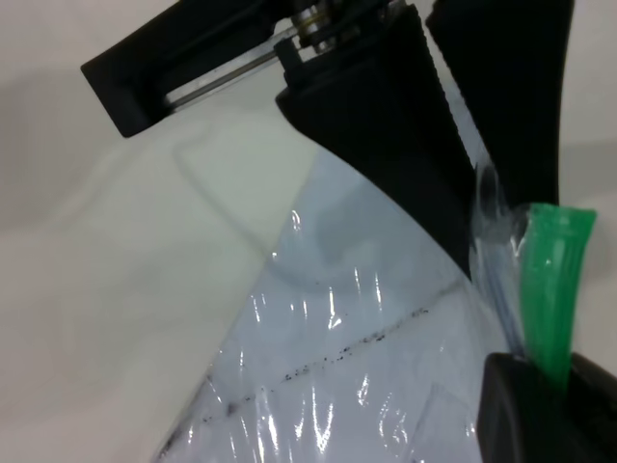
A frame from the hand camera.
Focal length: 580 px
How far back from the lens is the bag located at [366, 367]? Its depth is about 27.2 centimetres.
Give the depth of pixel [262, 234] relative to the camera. The camera is 31.4 centimetres from pixel [262, 234].
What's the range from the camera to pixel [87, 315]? About 33.8 centimetres from the camera.
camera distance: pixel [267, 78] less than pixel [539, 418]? No
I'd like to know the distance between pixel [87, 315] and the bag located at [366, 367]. I'd say 16.7 centimetres.
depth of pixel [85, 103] Roughly 38.5 centimetres.
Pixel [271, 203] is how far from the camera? About 31.7 centimetres from the camera.
